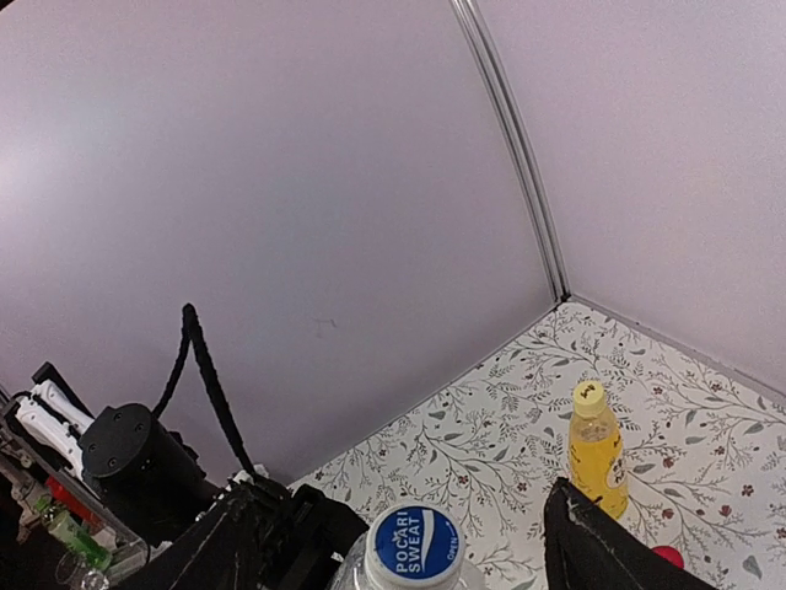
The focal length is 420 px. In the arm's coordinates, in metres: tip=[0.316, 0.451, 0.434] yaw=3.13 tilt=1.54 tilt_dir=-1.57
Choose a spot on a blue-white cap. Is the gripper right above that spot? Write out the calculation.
Blue-white cap: at (415, 540)
Going straight down, the gripper lands at: (436, 550)
Offset right in the picture ~ -0.005 m
Offset up in the picture ~ 0.004 m
Picture right, in the arm's axes = (cos(yaw), sin(yaw)) = (cos(3.13), sin(3.13)) = (-1.000, 0.012)
Picture up, in the arm's axes = (-sin(yaw), cos(yaw)) = (-0.012, -1.000)
Move = offset right * picture right + offset up * picture up = -0.005 * (-1.000, 0.012) + 0.004 * (-0.012, -1.000) = (0.005, -0.004) m
Target = tip + move = (0.316, 0.451) + (0.005, -0.004) = (0.321, 0.447) m
Distance to move = sqrt(0.005**2 + (-0.004)**2) = 0.006 m
Lined up (within 0.02 m)? 0.006 < 0.02, so yes
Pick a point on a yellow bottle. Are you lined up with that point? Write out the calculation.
Yellow bottle: at (598, 473)
Going straight down, the gripper lands at: (436, 550)
Offset right in the picture ~ 0.090 m
Offset up in the picture ~ 0.174 m
Picture right, in the arm's axes = (cos(yaw), sin(yaw)) = (cos(3.13), sin(3.13)) = (-1.000, 0.012)
Picture up, in the arm's axes = (-sin(yaw), cos(yaw)) = (-0.012, -1.000)
Move = offset right * picture right + offset up * picture up = 0.090 * (-1.000, 0.012) + 0.174 * (-0.012, -1.000) = (-0.092, -0.173) m
Target = tip + move = (0.316, 0.451) + (-0.092, -0.173) = (0.224, 0.278) m
Distance to move = sqrt((-0.092)**2 + (-0.173)**2) = 0.196 m
Lined up (within 0.02 m)? 0.196 >= 0.02, so no
